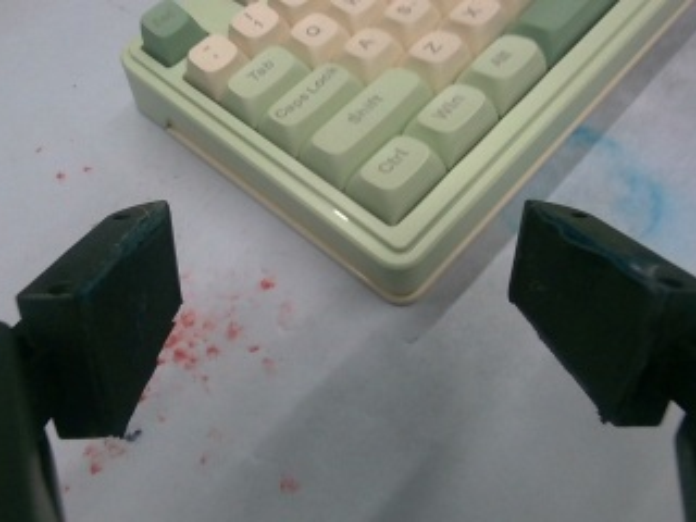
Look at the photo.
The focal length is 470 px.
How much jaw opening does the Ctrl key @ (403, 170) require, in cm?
2.3
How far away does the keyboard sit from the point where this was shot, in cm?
13.3
